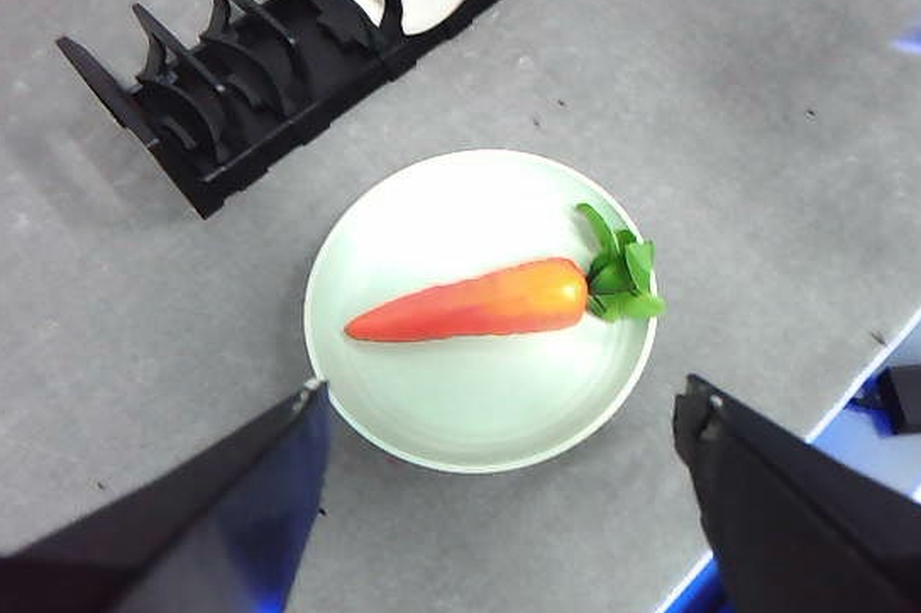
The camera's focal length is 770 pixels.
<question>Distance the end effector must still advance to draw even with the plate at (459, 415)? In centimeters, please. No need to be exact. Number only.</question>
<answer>25</answer>
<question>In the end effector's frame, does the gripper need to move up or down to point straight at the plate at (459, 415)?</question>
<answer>down</answer>
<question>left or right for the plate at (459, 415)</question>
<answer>left</answer>
